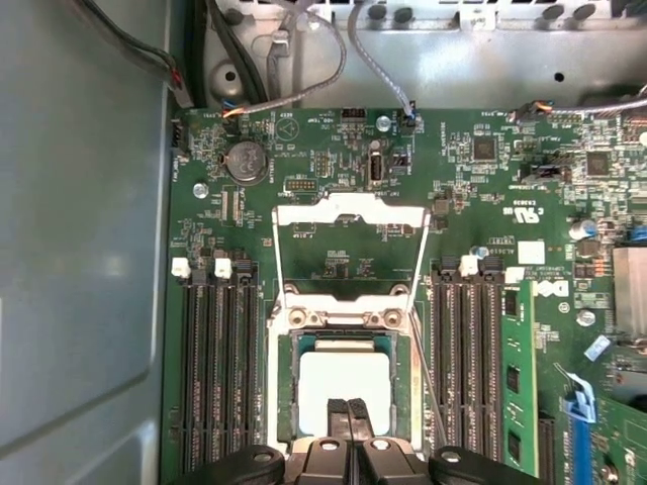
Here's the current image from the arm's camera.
1. Distance of the cpu @ (x=343, y=376) from the lens (centimeters)? Reply in plain English.
Approximately 19.0 centimeters.
2. What's the depth of the surface at (x=490, y=88) in this frame (centimeters)? Reply in plain English.
I'd estimate 22.3 centimeters.
3. Roughly how far is the surface at (x=300, y=452) from the cpu @ (x=343, y=376) in the actual scene (centimeters)? Reply in plain English.
roughly 8.3 centimeters
4. The surface at (x=423, y=57) or the surface at (x=386, y=445), which one's closer? Reply in plain English.
Pretty sure it's the surface at (x=386, y=445).
5. Depth-wise, which is further back, the surface at (x=300, y=452) or the surface at (x=478, y=261)? Reply in plain English.
The surface at (x=478, y=261) is further away.
